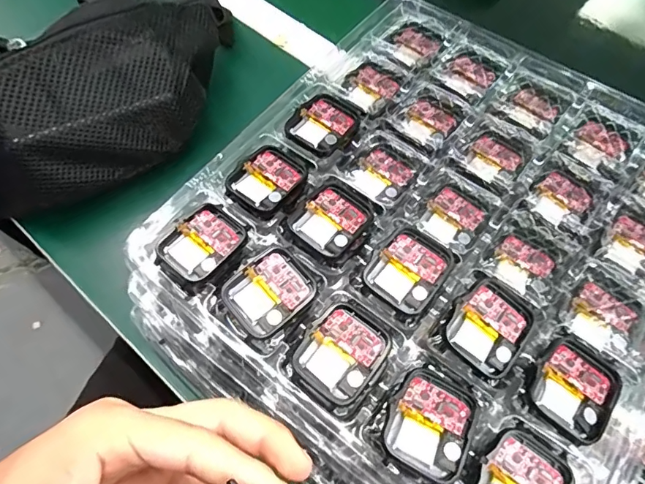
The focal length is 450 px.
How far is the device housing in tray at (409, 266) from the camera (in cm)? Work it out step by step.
Endpoints: (431, 241), (386, 301)
Physical size ~ 4.0 cm
Size in pixels = sqrt((431 - 386)**2 + (301 - 241)**2) = 75 px
Depth = focal length * physical size / size in pixels = 450 * 4.0 / 75 = 24.0 cm
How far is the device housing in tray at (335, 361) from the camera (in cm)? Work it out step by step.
Endpoints: (371, 322), (317, 394)
Physical size ~ 4.4 cm
Size in pixels = sqrt((371 - 317)**2 + (394 - 322)**2) = 90 px
Depth = focal length * physical size / size in pixels = 450 * 4.4 / 90 = 22.0 cm
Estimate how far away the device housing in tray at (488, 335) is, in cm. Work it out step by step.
Endpoints: (517, 296), (466, 360)
Physical size ~ 4.1 cm
Size in pixels = sqrt((517 - 466)**2 + (360 - 296)**2) = 82 px
Depth = focal length * physical size / size in pixels = 450 * 4.1 / 82 = 22.5 cm
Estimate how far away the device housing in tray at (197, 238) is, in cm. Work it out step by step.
Endpoints: (175, 271), (229, 216)
Physical size ~ 4.3 cm
Size in pixels = sqrt((229 - 175)**2 + (271 - 216)**2) = 77 px
Depth = focal length * physical size / size in pixels = 450 * 4.3 / 77 = 25.1 cm
